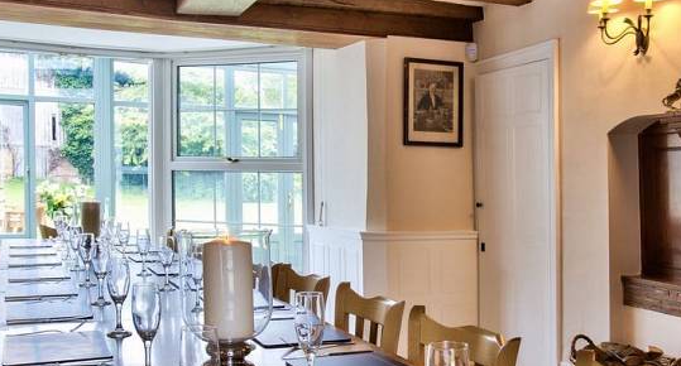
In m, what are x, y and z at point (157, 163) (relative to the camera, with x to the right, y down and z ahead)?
(-1.53, -0.16, 7.09)

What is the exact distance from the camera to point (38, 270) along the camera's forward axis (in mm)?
4259

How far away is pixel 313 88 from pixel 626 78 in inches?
125

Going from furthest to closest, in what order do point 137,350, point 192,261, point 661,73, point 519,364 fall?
point 519,364 > point 661,73 > point 192,261 > point 137,350

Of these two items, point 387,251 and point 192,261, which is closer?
point 192,261

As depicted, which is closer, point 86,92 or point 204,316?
point 204,316

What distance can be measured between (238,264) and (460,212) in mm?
3598

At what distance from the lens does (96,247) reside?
3487 millimetres

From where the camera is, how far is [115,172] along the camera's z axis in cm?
718

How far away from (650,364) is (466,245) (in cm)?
188

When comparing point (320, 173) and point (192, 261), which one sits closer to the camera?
point (192, 261)

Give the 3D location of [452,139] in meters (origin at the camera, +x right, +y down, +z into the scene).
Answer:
(0.73, -0.28, 5.34)

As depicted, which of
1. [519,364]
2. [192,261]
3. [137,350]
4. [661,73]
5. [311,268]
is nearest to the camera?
[137,350]

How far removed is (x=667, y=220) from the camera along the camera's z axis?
13.7ft

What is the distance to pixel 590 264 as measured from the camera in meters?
4.29

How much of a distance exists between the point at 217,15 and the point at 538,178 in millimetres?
2050

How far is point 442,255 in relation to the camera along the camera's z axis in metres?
5.27

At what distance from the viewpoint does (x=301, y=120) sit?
22.4 ft

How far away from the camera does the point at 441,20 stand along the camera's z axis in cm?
538

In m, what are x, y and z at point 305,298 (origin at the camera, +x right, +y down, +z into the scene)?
(-0.08, 0.27, 1.96)

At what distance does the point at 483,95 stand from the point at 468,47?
346 mm

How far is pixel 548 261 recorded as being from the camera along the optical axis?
15.1 ft

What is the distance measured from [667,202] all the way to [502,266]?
1.21 metres
